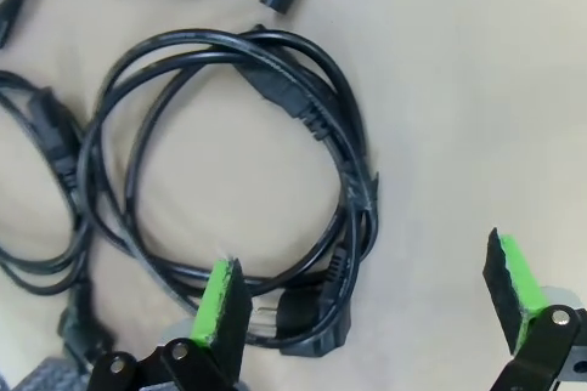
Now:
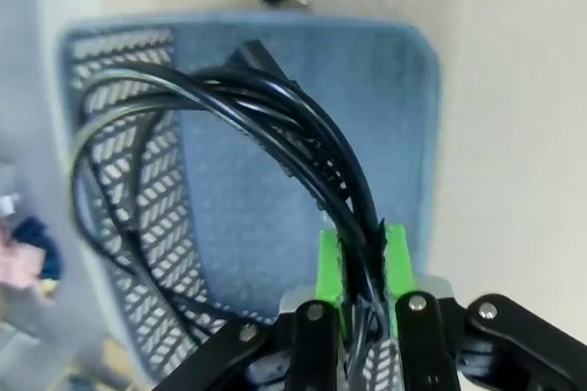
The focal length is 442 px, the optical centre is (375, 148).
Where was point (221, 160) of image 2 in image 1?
out of view
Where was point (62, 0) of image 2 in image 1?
out of view
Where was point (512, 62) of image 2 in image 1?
[338, 389]
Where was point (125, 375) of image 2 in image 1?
out of view
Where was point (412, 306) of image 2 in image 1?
on the gripper
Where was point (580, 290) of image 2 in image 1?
out of view
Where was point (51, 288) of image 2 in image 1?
out of view
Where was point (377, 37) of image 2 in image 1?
hidden
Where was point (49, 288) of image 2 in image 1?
out of view
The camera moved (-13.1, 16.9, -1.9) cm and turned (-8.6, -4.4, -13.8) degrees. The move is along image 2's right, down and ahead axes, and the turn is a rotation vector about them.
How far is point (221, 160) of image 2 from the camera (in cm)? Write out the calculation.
Match in image 1: out of view, so can't triangulate
Estimated depth ≈ 35.8 cm
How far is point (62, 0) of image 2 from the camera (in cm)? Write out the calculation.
Match in image 1: out of view, so can't triangulate
Estimated depth ≈ 33.9 cm
